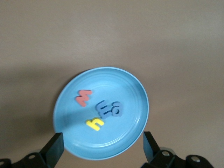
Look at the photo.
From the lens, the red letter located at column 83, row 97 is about 26.8 centimeters away.
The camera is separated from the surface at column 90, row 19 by 25.7 centimeters.
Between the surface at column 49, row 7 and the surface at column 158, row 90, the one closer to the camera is the surface at column 49, row 7.
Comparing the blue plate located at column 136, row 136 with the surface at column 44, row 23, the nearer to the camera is the surface at column 44, row 23.
